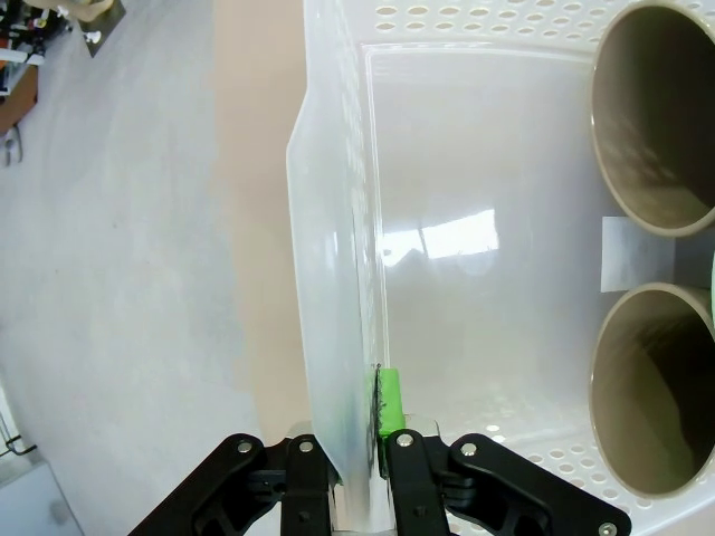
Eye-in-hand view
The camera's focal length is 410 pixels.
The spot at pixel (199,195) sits 1.29 m from the camera.
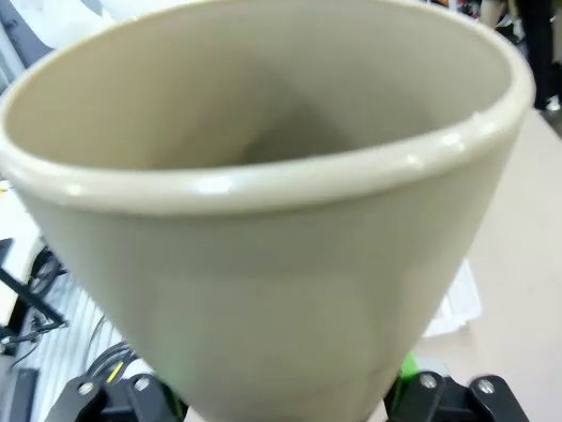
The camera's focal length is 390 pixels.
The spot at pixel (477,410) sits 0.08 m from the camera.
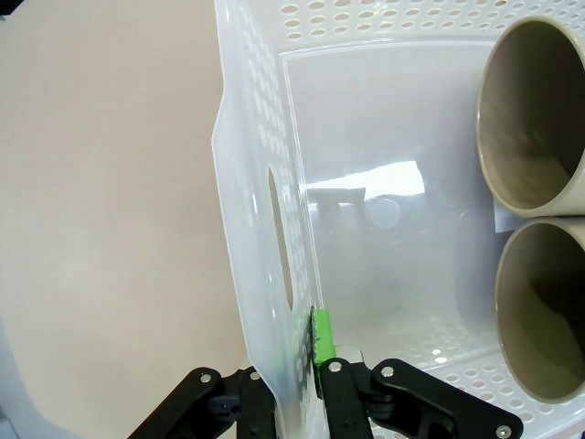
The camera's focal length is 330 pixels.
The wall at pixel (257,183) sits 0.10 m from the camera.
